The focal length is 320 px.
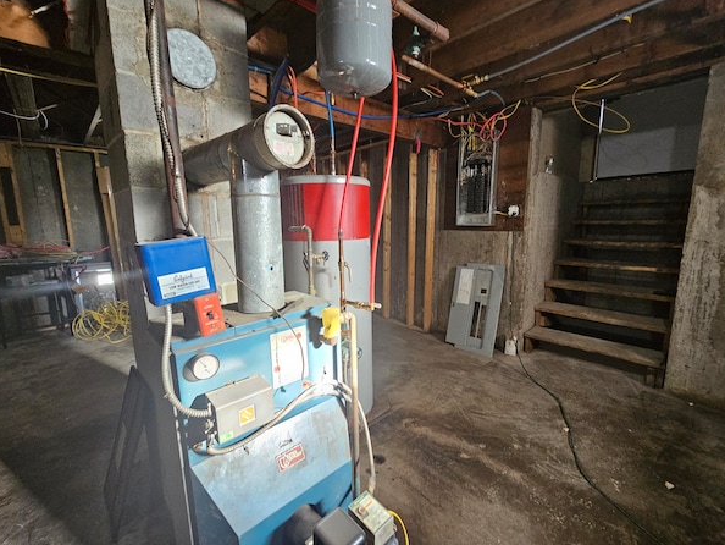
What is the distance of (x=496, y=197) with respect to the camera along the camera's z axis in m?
2.91

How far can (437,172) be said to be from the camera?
11.0 feet

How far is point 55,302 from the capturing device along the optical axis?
3.58 m

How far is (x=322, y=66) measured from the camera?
107 cm

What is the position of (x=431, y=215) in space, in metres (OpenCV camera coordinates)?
(0.74, -0.61, 3.38)

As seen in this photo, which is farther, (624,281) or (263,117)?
(624,281)

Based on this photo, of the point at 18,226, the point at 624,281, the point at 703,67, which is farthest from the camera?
the point at 18,226

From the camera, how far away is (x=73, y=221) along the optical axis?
4.48m

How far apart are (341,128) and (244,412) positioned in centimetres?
323

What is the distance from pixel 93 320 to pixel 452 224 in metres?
4.19

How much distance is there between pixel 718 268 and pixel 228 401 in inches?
114

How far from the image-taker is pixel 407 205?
359 cm

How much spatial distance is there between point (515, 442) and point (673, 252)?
260cm

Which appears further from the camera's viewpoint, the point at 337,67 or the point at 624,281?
the point at 624,281

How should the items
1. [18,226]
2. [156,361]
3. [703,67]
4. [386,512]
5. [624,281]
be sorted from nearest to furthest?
1. [386,512]
2. [156,361]
3. [703,67]
4. [624,281]
5. [18,226]

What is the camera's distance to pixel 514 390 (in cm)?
232

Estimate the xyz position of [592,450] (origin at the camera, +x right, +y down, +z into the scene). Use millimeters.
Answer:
(1248, 963, 1713)

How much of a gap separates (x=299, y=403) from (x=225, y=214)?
939mm

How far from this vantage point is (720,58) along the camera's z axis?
1.91 m

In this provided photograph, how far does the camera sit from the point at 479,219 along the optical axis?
3.04 meters

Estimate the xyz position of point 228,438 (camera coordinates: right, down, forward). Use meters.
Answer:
(-0.32, 0.40, 0.77)

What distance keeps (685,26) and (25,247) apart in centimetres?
637

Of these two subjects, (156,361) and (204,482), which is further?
(156,361)
